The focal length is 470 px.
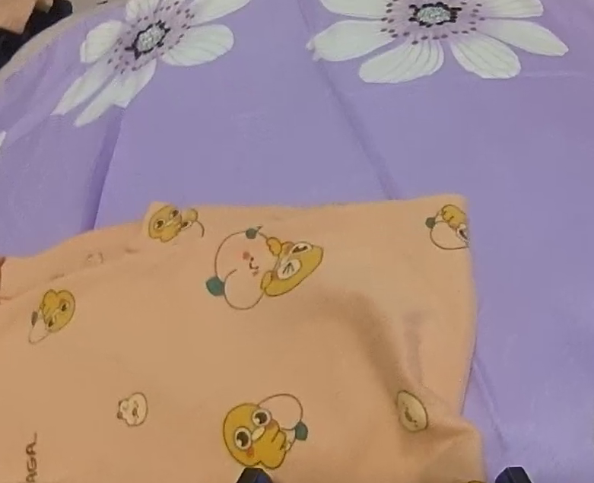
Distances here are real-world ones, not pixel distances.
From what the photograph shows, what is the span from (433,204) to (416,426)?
9.8 cm

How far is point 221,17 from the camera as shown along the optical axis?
18.17 inches

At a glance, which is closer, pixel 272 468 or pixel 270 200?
pixel 272 468

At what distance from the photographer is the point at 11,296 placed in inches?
8.72

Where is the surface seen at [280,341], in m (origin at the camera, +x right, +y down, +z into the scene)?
(-0.006, 0.033, 0.156)

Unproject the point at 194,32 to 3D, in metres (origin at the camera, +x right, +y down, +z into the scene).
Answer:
(-0.116, -0.226, 0.462)

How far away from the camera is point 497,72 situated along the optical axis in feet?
1.03

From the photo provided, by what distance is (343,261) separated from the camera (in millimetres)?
178

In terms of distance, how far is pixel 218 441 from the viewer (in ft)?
0.43

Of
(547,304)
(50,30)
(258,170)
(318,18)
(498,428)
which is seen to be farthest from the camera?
(50,30)

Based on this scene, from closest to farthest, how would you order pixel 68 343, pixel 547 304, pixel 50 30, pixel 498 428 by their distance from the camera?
pixel 498 428 < pixel 547 304 < pixel 68 343 < pixel 50 30

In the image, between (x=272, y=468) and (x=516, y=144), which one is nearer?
(x=272, y=468)

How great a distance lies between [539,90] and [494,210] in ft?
0.50

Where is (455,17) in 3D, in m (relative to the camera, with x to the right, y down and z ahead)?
(0.132, -0.217, 0.390)

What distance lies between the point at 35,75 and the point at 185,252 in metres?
0.51

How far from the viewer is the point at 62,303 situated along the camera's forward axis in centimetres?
19.8

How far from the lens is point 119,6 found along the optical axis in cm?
53.0

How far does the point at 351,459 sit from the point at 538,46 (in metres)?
0.38

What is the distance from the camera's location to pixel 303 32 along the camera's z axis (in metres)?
0.42

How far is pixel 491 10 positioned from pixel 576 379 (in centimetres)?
39.7

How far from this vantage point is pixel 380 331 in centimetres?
14.9

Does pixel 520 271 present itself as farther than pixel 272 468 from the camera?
Yes

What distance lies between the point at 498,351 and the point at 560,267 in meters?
0.05
